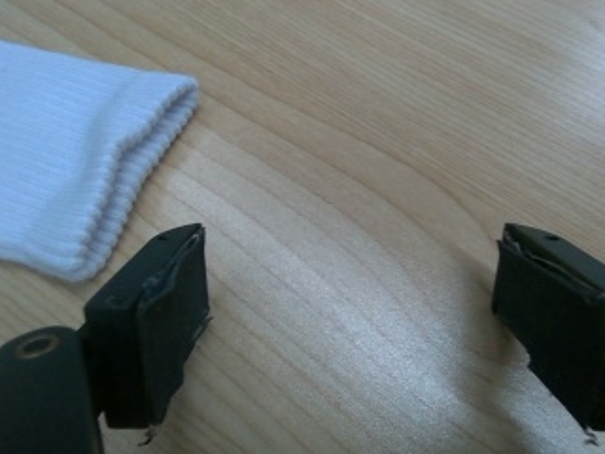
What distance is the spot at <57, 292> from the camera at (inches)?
4.3 inches.

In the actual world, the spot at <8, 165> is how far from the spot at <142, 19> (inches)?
2.9 inches.

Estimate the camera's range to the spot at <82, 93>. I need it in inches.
5.2 inches.

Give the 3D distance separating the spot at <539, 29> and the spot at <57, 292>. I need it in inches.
7.1 inches.

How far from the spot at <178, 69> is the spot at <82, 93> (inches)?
1.3 inches.

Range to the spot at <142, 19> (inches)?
6.2 inches.

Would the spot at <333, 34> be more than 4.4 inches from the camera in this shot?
Yes.

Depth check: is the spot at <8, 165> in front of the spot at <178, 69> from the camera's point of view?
Yes.

